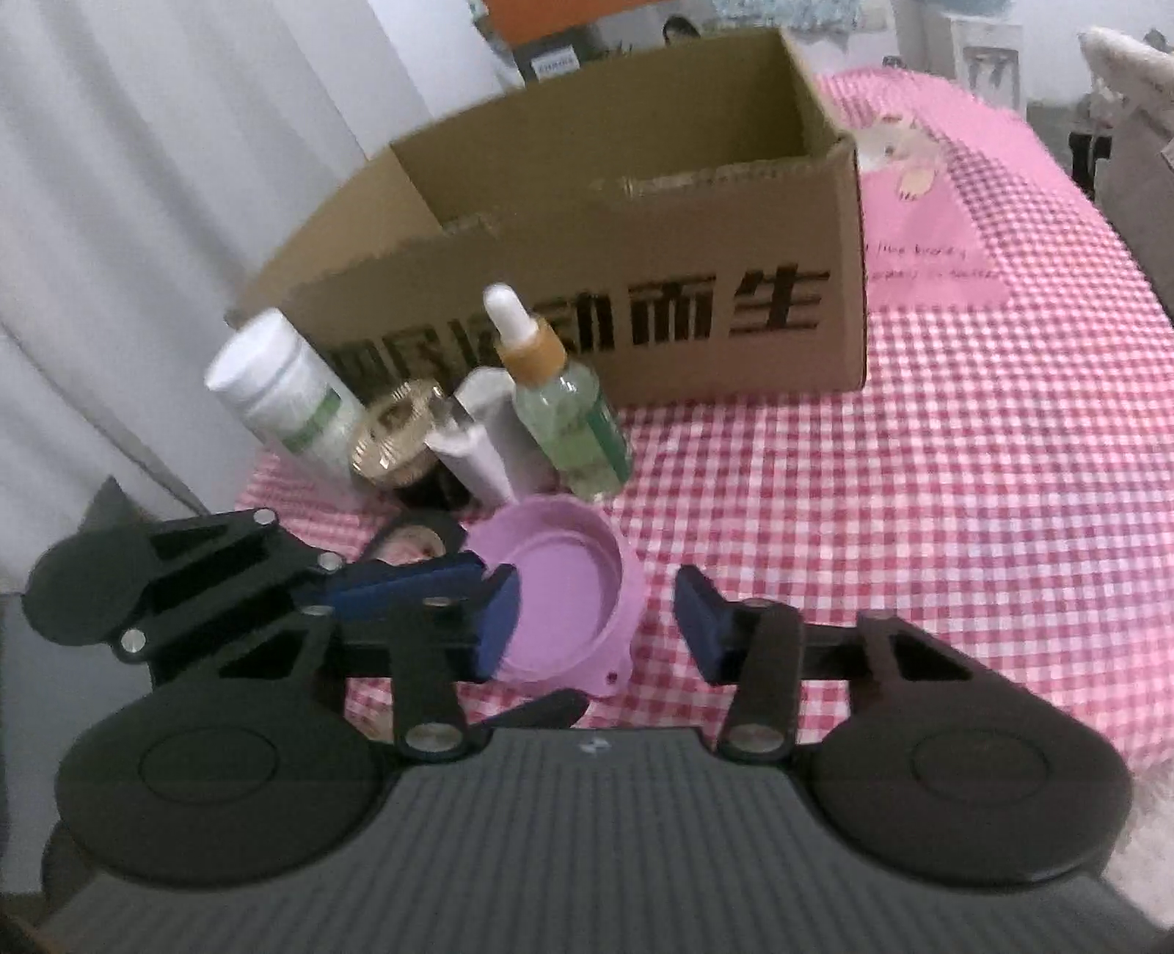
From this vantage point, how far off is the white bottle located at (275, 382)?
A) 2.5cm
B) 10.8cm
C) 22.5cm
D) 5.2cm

C

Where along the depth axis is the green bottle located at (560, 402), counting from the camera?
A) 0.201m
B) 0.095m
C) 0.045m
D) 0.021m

A

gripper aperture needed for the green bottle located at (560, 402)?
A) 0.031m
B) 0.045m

A

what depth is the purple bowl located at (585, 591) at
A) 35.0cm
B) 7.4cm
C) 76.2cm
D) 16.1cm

D

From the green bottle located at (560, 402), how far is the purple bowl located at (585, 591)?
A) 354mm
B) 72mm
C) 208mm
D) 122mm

B

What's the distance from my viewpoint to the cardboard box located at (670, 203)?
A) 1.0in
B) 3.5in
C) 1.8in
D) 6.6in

D

